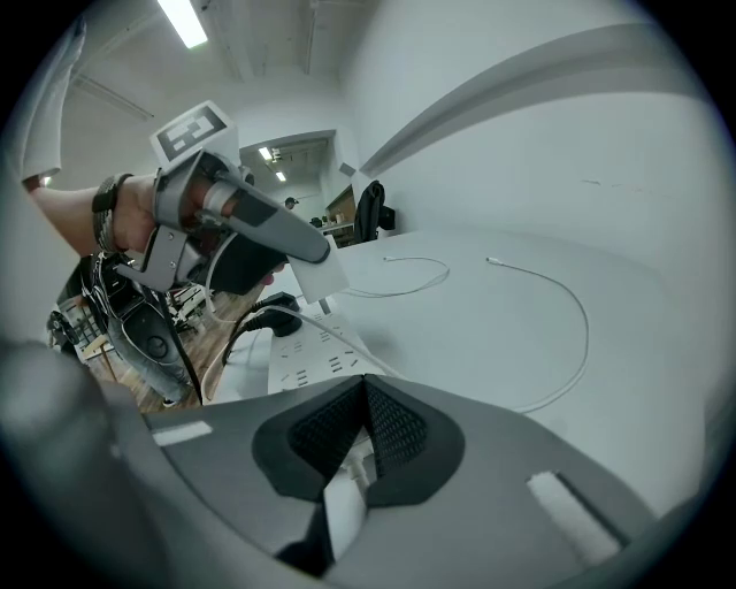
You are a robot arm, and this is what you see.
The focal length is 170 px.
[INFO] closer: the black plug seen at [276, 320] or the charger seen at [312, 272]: charger
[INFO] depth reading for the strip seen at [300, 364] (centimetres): 14.5
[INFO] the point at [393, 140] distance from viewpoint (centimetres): 123.7
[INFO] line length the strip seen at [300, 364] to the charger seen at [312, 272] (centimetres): 8.4
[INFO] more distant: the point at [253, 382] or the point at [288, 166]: point at [288, 166]
